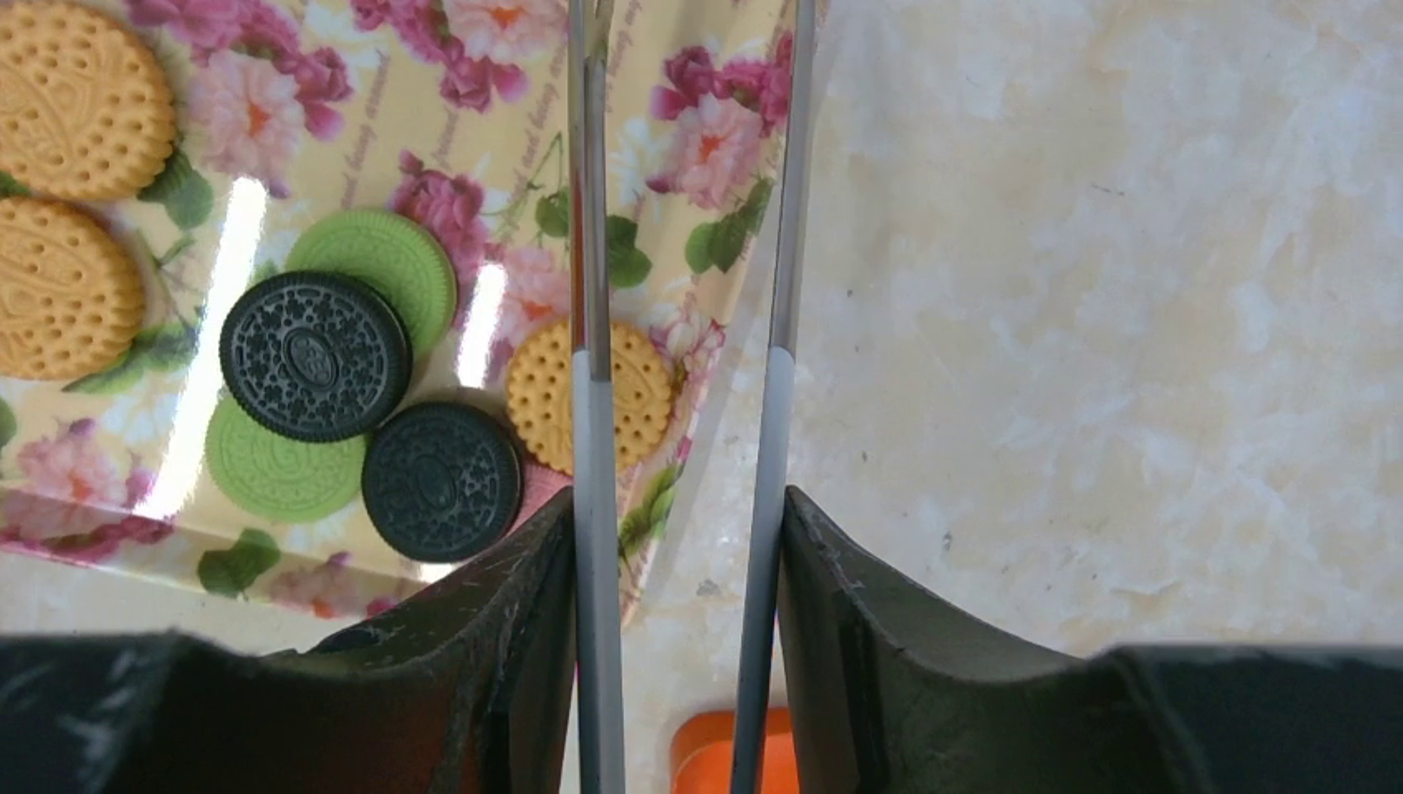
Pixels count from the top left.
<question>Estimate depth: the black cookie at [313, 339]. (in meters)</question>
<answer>About 0.186 meters.</answer>
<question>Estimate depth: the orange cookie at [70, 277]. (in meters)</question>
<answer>About 0.185 meters.</answer>
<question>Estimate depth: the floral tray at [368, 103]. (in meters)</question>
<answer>About 0.195 meters.</answer>
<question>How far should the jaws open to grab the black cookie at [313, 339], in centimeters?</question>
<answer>I'd put it at 4.8 centimeters.</answer>
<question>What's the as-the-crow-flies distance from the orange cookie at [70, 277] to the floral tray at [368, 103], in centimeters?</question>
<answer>8.9 centimeters</answer>
